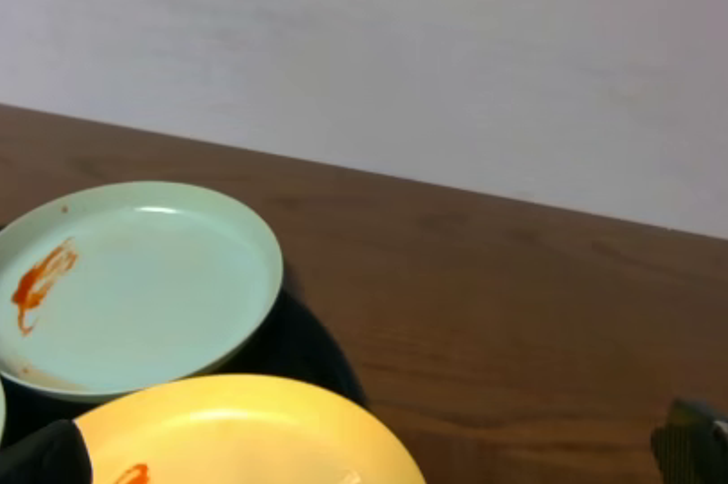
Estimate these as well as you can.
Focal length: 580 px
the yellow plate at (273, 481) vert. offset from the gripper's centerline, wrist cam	5.3 in down
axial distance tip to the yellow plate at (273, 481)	4.8 in
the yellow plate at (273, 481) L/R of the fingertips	left
